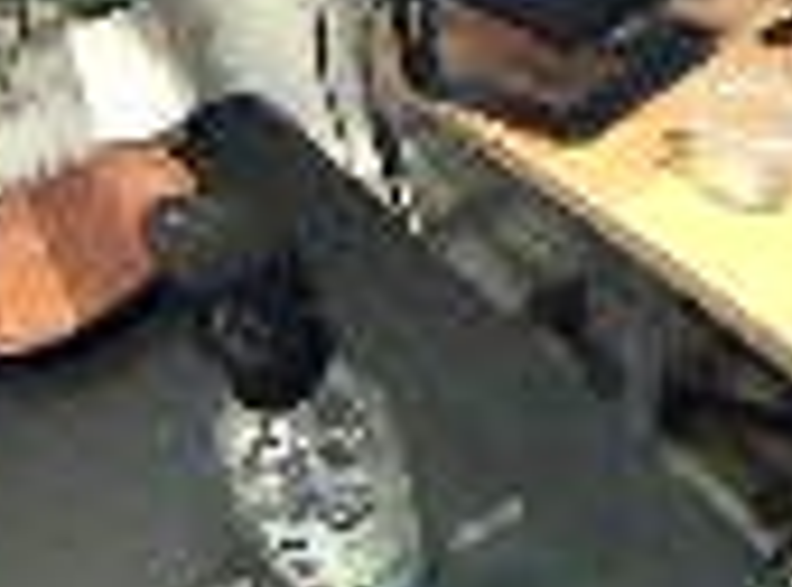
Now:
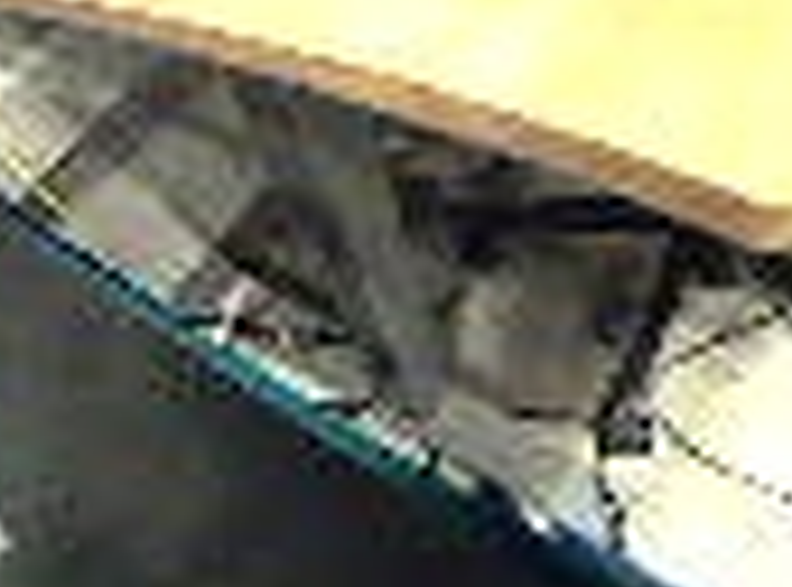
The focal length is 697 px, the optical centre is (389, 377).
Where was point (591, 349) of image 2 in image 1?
[747, 534]
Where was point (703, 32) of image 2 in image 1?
out of view
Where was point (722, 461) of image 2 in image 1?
out of view
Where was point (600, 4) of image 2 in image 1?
out of view
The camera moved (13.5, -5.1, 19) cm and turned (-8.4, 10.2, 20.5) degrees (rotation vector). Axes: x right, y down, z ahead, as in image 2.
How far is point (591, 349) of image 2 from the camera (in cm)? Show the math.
In image 1: (747, 534)
Lens distortion: too large to triangulate
Depth ≈ 103.8 cm
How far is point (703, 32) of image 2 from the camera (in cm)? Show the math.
In image 1: out of view, so can't triangulate
Depth ≈ 25.9 cm
